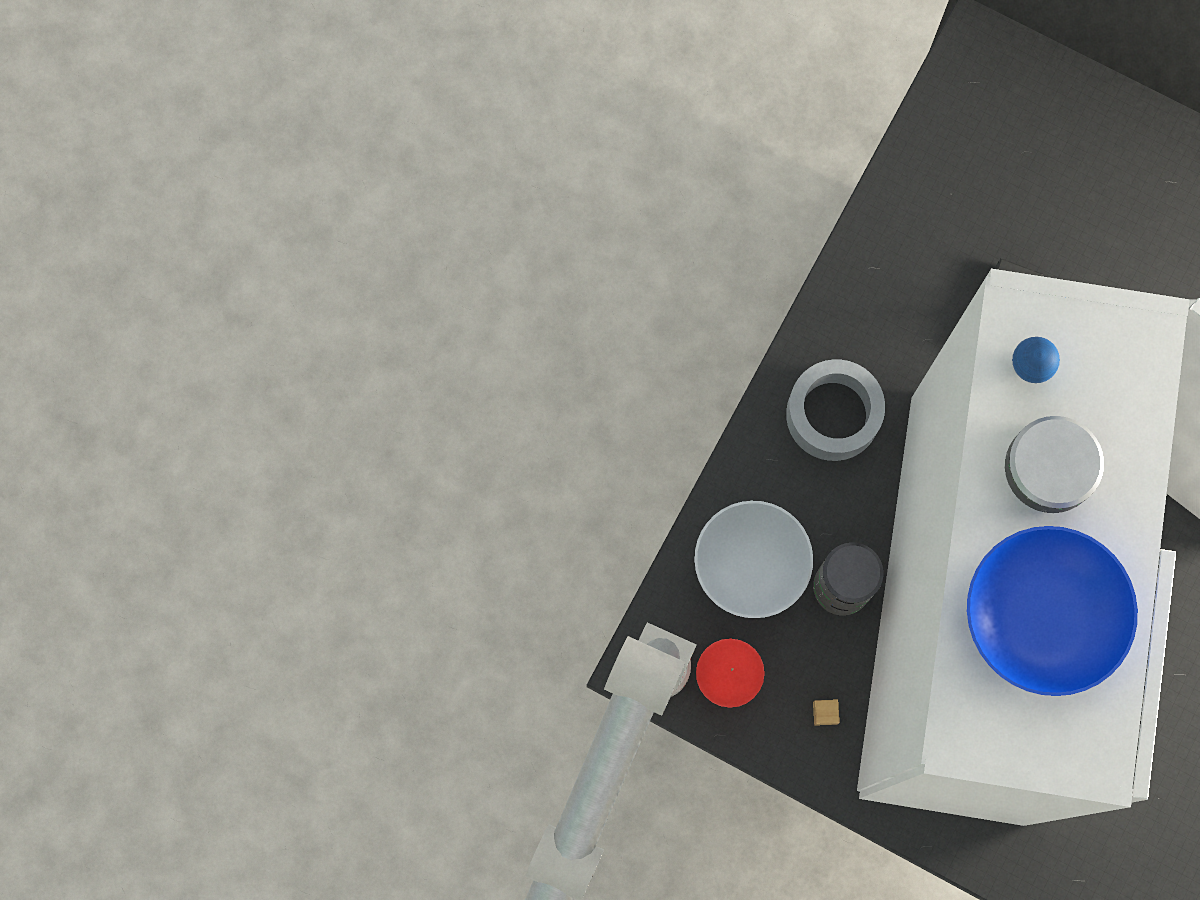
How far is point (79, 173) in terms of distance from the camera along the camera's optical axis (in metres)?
3.58

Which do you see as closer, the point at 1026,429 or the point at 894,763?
the point at 1026,429

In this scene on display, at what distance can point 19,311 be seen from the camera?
354.0cm

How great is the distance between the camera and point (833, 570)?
2.45 meters

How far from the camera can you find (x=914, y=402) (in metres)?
2.57

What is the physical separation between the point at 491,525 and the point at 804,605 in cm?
99.2

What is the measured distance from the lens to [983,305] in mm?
2099

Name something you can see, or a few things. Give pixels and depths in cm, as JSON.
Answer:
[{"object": "cube", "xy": [826, 712], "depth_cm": 251.7}, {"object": "can", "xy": [1054, 464], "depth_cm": 203.4}]

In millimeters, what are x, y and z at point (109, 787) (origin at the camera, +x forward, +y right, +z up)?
(3395, -737, -507)

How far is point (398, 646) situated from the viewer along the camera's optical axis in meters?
3.44

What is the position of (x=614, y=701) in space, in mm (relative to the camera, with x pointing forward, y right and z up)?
(2073, 13, -231)

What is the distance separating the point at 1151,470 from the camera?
6.785ft

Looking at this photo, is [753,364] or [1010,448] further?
[753,364]

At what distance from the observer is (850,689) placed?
254.8cm

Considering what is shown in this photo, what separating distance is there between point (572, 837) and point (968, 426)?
53.1 centimetres

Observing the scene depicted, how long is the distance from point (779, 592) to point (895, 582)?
0.490 ft

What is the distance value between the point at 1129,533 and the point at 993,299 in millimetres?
249

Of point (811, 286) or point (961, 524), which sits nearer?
point (961, 524)
